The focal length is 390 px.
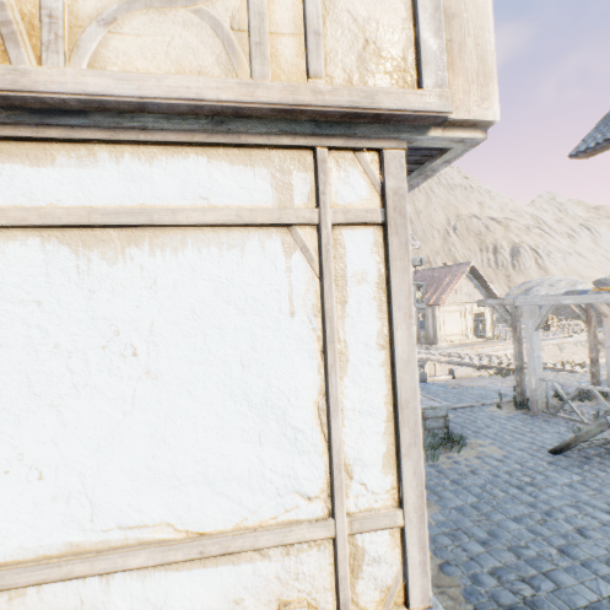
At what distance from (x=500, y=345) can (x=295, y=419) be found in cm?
2738

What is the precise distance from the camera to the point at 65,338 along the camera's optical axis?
207 cm

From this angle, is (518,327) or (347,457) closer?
(347,457)

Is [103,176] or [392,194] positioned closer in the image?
[103,176]

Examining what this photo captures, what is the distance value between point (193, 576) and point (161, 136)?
2394 mm

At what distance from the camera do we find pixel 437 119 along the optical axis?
7.56 feet

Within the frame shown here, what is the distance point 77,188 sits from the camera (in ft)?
6.90

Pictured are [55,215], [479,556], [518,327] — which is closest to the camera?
[55,215]

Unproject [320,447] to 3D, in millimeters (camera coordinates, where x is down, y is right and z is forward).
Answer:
(826, 92, 2303)

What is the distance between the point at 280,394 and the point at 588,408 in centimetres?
1137

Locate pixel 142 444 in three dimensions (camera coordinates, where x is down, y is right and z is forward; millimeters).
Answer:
(749, -870, 2130)

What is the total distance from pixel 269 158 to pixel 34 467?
81.5 inches

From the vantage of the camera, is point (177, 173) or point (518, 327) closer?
point (177, 173)

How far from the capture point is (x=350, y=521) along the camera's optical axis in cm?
229

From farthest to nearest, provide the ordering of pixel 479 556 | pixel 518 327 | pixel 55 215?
1. pixel 518 327
2. pixel 479 556
3. pixel 55 215

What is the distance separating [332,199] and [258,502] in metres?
1.80

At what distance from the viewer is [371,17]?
222cm

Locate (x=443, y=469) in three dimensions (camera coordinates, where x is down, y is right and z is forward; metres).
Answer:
(2.91, 2.45, 7.01)

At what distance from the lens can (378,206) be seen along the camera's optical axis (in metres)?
2.41

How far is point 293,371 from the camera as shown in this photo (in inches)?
90.1

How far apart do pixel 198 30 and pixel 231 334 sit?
64.4 inches

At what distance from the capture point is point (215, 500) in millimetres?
2191

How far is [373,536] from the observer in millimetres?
2346
